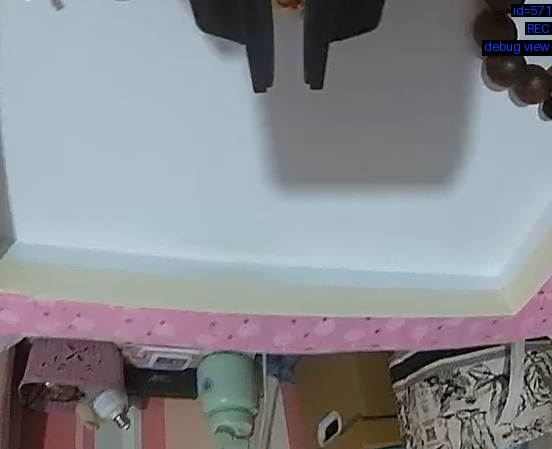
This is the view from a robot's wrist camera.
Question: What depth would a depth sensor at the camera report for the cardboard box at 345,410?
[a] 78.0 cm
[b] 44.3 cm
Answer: [a]

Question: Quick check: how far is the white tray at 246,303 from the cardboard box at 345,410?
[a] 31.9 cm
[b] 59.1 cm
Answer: [b]

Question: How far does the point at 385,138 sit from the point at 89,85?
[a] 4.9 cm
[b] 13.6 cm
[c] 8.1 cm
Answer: [b]

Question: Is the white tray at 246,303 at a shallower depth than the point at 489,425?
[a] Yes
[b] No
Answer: [a]

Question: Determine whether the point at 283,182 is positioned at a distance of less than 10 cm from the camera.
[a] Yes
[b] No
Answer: [b]

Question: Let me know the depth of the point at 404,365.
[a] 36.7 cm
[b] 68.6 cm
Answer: [b]

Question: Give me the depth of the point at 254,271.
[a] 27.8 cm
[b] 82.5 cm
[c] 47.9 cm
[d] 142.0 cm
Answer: [a]

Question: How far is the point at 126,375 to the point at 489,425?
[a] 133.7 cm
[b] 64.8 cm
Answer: [b]

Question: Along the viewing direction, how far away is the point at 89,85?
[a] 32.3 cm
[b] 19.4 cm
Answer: [b]

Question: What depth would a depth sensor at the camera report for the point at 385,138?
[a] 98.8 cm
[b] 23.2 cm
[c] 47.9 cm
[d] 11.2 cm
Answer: [b]

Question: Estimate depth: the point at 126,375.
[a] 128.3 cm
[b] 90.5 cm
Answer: [b]

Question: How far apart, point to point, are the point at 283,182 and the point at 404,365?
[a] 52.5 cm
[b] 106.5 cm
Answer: [a]

